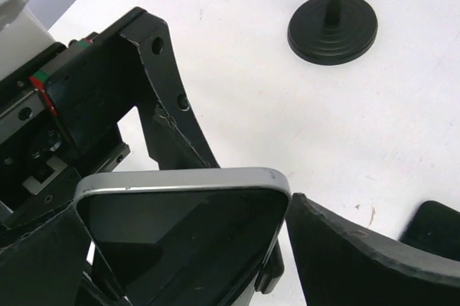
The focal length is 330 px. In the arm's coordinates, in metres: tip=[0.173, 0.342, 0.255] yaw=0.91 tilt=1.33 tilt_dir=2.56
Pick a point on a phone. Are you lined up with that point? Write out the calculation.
Phone: pixel (183, 225)
Spot straight below the gripper: (250, 263)
Offset right in the picture: about 0.004 m
Offset up in the picture: about -0.016 m, ignoring height (the point only appears above the landing spot because of the viewpoint)
Picture right, in the arm's axes = (cos(yaw), sin(yaw)) = (cos(0.91), sin(0.91)) = (0.614, 0.790)
Picture up, in the arm's axes = (-sin(yaw), cos(yaw)) = (-0.790, 0.614)
Move = offset right * picture right + offset up * picture up = 0.004 * (0.614, 0.790) + (-0.016) * (-0.790, 0.614) = (0.015, -0.007) m
Target = tip + move = (0.173, 0.342) + (0.015, -0.007) = (0.188, 0.335) m
Length of the move = sqrt(0.015^2 + (-0.007)^2) = 0.017 m
Lined up (within 0.02 m)? 0.017 < 0.02, so yes
